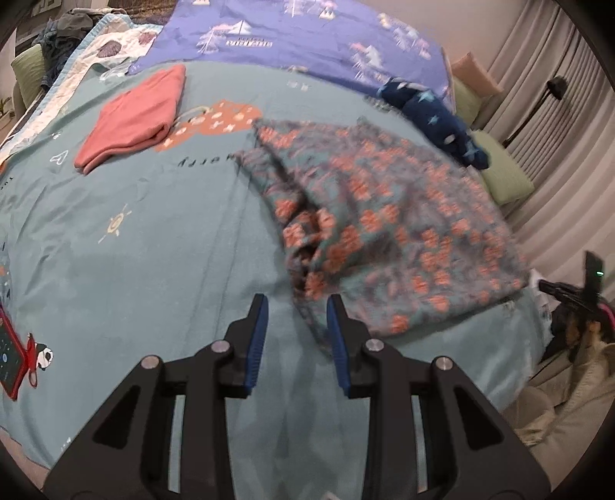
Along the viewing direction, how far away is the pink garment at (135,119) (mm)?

Approximately 287 millimeters.

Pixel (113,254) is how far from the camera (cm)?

Looks like 16.7 centimeters.

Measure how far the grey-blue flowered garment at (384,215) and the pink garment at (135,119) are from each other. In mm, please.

roughly 405 millimeters

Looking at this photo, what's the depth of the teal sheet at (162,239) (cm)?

I'd estimate 17.2 centimeters.

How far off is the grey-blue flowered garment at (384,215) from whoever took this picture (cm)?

Its depth is about 18.0 centimeters.

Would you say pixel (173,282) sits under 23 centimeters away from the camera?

Yep

